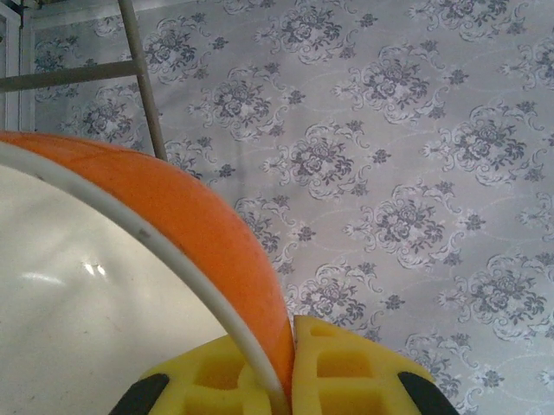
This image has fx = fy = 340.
Give me the range from the camera to the spot at pixel <475, 373>. Answer in meters. Just the number. 0.249
how far away is the spot at pixel <475, 373> from the spot at pixel <412, 277>
Answer in meters. Just the number. 0.083
Is the spot at pixel <448, 26> at less than 0.2 metres from the camera? nope
I want to know how far the spot at pixel <253, 108> is from the camera. Answer in meters. Just the number. 0.292
hey which is further back, the spot at pixel <154, 308> or the spot at pixel <409, 206> spot at pixel <409, 206>
What's farther from the viewpoint: the spot at pixel <164, 50> or the spot at pixel <412, 277>? spot at pixel <164, 50>
Measure the straight-line distance from the spot at pixel <253, 108> to the spot at pixel <154, 308>. Answer in meters. Just the number. 0.207
How far is the spot at pixel <448, 26> from the spot at pixel <409, 206> in meters? Just the number. 0.149
